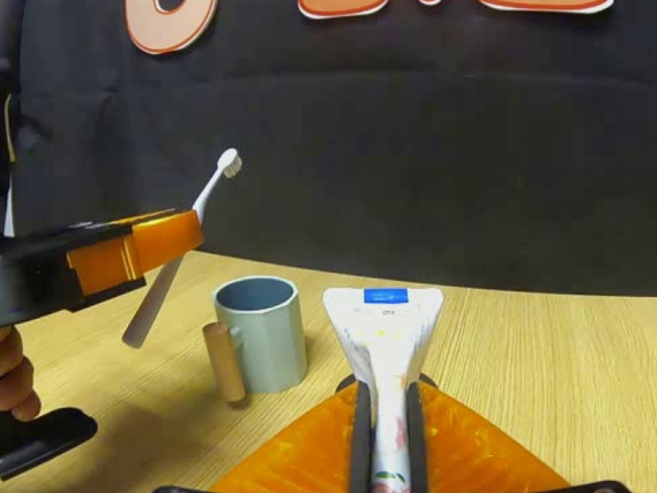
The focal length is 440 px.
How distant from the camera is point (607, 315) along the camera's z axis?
1.390ft

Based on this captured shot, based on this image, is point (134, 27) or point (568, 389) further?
point (134, 27)

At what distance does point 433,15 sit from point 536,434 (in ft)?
1.52

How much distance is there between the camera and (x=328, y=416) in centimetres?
12.5

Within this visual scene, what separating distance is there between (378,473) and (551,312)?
16.90 inches

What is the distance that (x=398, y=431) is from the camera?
115mm

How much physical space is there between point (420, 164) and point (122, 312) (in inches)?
17.07

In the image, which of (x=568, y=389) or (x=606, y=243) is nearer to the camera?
(x=568, y=389)

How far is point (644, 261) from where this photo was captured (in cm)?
41.4

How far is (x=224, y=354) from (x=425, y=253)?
308 millimetres

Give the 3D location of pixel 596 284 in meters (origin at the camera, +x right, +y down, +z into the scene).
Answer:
(0.327, 0.062, 0.459)

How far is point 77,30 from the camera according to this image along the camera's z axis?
63.9 cm

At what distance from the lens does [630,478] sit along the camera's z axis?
210 millimetres

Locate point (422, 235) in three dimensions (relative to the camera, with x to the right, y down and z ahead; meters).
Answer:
(0.117, -0.014, 0.530)

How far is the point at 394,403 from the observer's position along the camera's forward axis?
0.13 m

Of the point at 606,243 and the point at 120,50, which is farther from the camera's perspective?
the point at 120,50

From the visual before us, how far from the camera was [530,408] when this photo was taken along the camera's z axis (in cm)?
31.3

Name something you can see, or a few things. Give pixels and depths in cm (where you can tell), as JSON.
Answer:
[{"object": "light wooden desk", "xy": [621, 431], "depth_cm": 25.8}, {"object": "grey-blue cup", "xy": [263, 330], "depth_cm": 34.1}, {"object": "toothbrush", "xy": [225, 169]}, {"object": "white toothpaste tube", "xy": [386, 326], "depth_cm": 16.7}]
